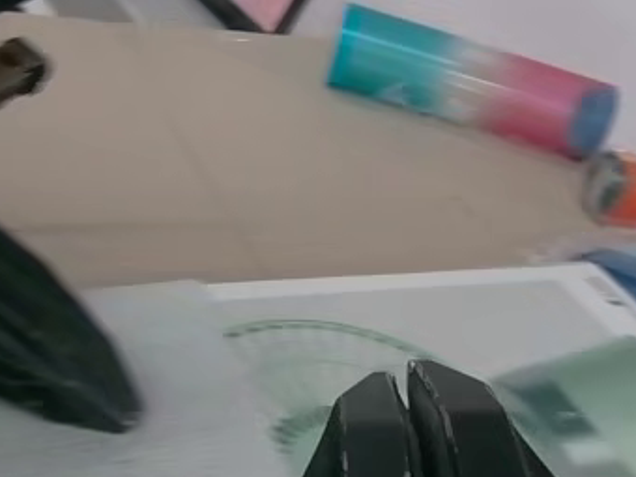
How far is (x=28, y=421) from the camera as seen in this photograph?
0.489ft

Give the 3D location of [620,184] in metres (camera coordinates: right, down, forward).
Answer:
(0.209, -0.037, 0.506)

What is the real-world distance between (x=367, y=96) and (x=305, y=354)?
42.7cm

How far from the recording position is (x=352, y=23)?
1.866ft

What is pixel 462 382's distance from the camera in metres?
0.084

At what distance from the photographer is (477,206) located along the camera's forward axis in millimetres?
482

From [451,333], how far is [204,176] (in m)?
0.242

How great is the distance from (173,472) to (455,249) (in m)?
0.300

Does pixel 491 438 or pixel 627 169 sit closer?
pixel 491 438

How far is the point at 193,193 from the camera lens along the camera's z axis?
0.408 m

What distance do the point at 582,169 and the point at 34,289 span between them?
0.515 meters

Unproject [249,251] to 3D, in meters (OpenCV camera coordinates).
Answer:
(-0.034, 0.008, 0.375)

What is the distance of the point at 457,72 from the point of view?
1.900 ft

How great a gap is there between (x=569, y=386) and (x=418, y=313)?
5.0cm

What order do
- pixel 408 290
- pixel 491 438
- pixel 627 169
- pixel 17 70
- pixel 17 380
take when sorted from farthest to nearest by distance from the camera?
pixel 627 169
pixel 408 290
pixel 17 70
pixel 17 380
pixel 491 438

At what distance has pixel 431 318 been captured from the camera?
222 mm

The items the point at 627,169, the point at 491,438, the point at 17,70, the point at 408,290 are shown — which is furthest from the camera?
the point at 627,169

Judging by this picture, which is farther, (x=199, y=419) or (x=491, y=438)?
(x=199, y=419)

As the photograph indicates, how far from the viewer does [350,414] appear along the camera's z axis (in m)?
0.077

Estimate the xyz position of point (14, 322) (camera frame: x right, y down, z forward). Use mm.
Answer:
(-60, 17, 146)

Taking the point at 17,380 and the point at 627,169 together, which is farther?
the point at 627,169

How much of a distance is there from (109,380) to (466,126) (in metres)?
0.484

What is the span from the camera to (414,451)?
7.3 centimetres
